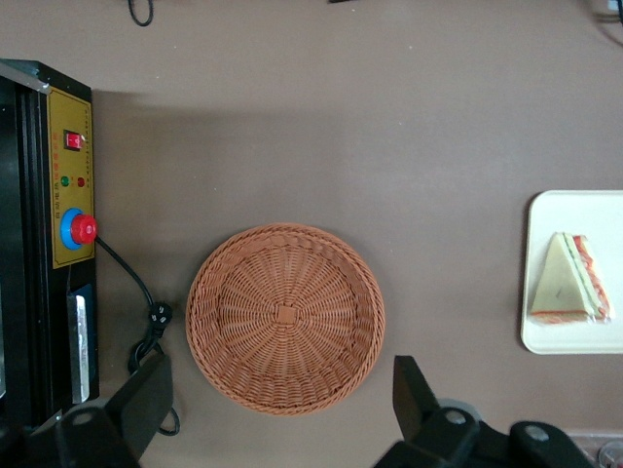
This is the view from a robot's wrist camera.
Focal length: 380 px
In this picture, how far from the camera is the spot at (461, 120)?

~57.9 centimetres

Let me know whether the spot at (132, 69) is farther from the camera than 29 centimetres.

Yes

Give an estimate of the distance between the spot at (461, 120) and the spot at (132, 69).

~50.4 centimetres

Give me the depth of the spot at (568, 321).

~54.8 centimetres

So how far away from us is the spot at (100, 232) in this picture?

~58.8 centimetres

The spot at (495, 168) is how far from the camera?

~58.8 centimetres

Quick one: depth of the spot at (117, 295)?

~60.0 centimetres

